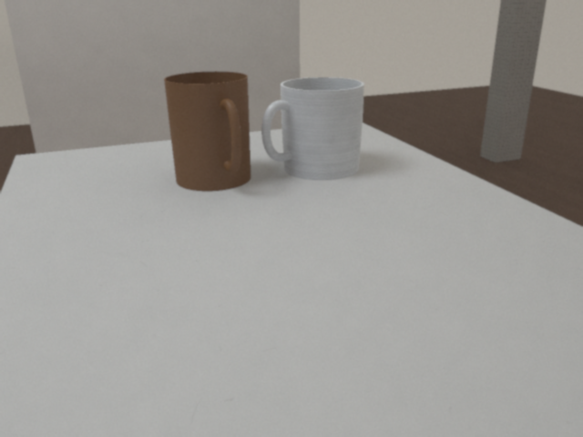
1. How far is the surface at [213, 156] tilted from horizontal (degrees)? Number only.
89
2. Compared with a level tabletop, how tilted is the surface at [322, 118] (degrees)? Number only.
89
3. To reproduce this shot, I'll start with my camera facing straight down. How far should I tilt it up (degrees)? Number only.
67
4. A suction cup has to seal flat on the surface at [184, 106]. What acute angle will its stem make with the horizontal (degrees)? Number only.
1
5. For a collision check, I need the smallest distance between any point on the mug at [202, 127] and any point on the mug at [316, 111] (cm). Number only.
1.4
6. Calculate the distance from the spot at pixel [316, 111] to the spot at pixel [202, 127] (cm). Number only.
12.1
